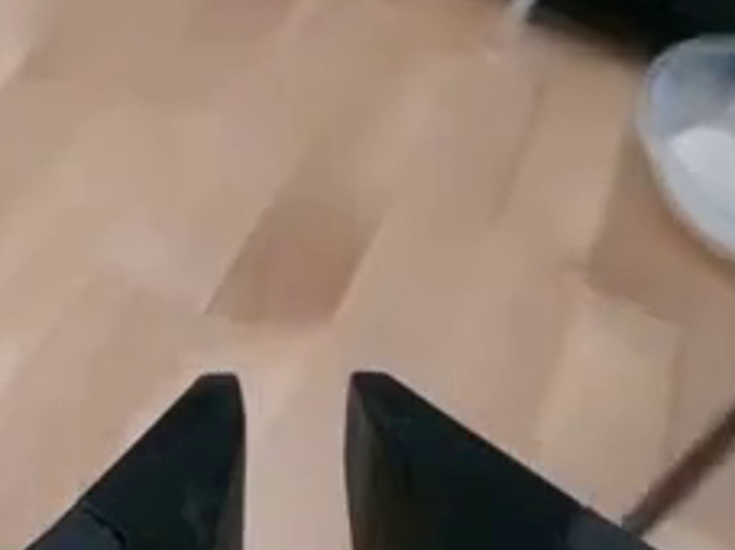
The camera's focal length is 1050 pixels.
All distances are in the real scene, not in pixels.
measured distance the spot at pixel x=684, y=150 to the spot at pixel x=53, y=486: 14.2 in
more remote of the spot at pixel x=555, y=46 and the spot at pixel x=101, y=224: the spot at pixel x=555, y=46
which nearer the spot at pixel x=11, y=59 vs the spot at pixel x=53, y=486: the spot at pixel x=53, y=486
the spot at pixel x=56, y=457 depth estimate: 14.4 in
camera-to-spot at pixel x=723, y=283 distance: 20.6 in
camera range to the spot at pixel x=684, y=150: 21.9 in
